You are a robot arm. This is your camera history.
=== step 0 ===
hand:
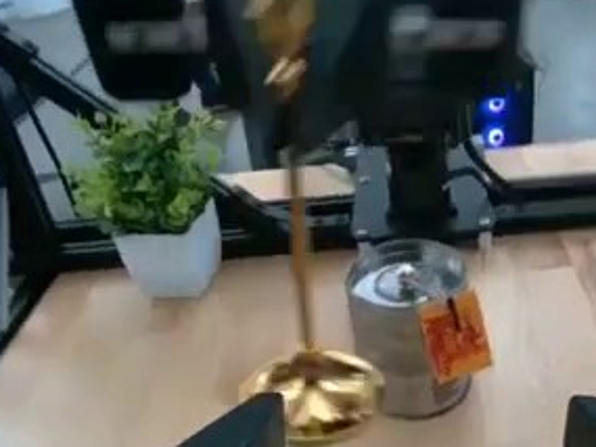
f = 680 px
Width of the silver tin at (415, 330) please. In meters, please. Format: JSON {"answer_m": 0.081}
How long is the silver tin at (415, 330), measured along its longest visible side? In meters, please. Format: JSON {"answer_m": 0.115}
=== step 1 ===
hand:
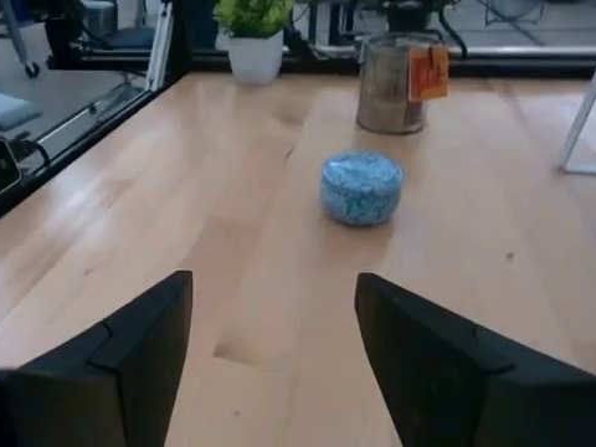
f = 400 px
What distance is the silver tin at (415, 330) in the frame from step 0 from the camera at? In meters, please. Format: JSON {"answer_m": 0.394}
